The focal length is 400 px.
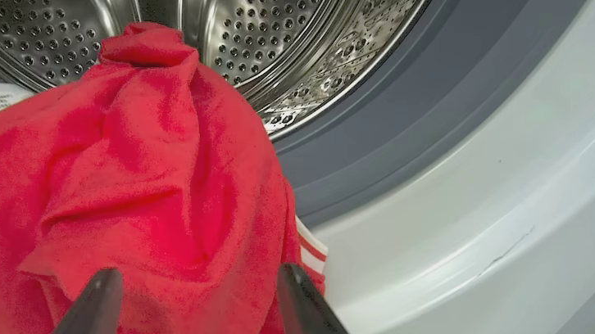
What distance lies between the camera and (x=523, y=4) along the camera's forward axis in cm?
18.6

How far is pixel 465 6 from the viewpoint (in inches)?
8.72

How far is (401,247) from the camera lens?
23.5cm

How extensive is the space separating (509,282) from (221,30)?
0.394 meters

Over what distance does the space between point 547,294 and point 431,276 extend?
92mm

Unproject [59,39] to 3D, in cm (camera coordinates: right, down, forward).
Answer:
(-26.9, -14.9, 42.7)

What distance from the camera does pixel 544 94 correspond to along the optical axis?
0.705ft

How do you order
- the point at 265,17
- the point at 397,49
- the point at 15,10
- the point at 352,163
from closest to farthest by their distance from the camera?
the point at 352,163
the point at 397,49
the point at 15,10
the point at 265,17

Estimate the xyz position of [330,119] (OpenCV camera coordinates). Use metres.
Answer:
(0.017, -0.026, 0.241)

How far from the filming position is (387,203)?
21.8 cm

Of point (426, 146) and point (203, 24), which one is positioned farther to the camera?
point (203, 24)

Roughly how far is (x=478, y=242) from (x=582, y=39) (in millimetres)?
106

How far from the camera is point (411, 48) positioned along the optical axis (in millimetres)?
244

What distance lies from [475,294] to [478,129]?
0.330ft

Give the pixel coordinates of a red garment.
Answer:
(145, 191)

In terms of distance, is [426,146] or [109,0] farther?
[109,0]

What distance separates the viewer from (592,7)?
19.8cm

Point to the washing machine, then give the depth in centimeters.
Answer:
(506,191), 23.6 centimeters

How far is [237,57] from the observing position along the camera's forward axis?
52.0 centimetres
